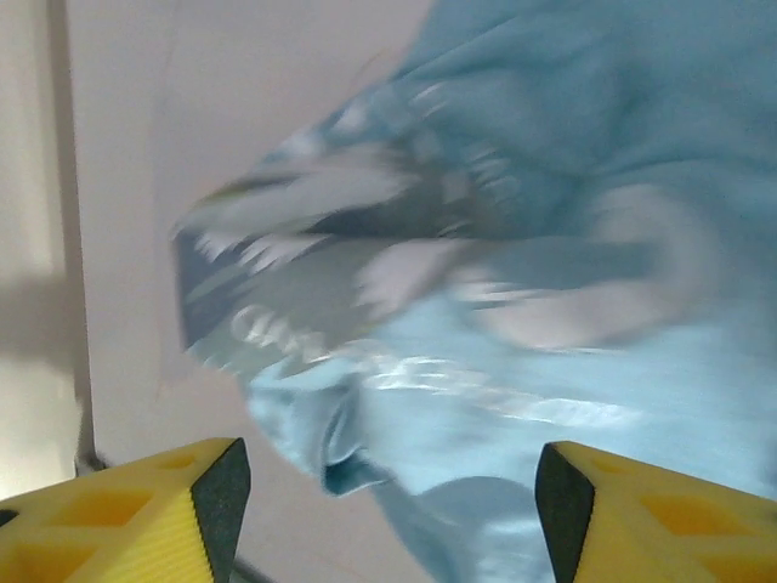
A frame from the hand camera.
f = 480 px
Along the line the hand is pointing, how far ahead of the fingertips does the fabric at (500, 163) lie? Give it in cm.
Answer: ~18.1 centimeters.
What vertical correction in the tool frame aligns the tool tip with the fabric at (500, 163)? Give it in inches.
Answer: 0.8 inches up.
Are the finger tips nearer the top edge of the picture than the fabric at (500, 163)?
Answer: No.
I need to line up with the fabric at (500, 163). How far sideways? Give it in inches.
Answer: 2.2 inches right.
